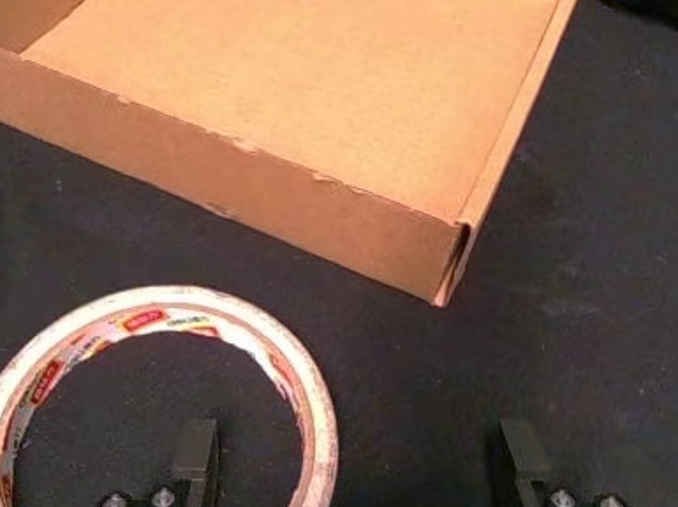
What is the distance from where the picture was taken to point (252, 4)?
306mm

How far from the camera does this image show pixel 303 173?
19.7 cm

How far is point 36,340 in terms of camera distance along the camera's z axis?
0.191 meters

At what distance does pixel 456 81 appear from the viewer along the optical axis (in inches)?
11.13

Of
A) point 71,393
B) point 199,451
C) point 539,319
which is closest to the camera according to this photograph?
point 199,451

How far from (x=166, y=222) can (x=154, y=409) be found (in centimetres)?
6.6

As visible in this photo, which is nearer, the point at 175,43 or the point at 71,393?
the point at 71,393

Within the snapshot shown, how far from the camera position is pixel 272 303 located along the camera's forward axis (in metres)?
0.213

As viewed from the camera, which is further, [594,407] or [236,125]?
[236,125]

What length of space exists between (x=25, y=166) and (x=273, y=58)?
0.347 ft

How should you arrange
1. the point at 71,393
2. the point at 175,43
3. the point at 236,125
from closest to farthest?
the point at 71,393 < the point at 236,125 < the point at 175,43

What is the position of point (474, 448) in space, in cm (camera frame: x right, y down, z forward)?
(3.7, 5.3, 19.0)

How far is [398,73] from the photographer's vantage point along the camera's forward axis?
0.283m

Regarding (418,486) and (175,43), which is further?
(175,43)

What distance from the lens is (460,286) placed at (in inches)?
8.74

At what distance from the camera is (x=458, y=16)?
1.024 feet

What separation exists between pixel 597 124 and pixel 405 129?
78 millimetres

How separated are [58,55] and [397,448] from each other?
0.204 metres

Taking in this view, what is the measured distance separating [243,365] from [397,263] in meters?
0.054

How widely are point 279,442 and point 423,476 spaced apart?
3.9cm

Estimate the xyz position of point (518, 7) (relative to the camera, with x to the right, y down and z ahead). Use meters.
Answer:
(0.084, -0.115, 0.320)

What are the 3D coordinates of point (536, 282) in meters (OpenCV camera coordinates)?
(0.064, 0.009, 0.225)

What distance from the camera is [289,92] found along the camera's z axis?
0.270 m
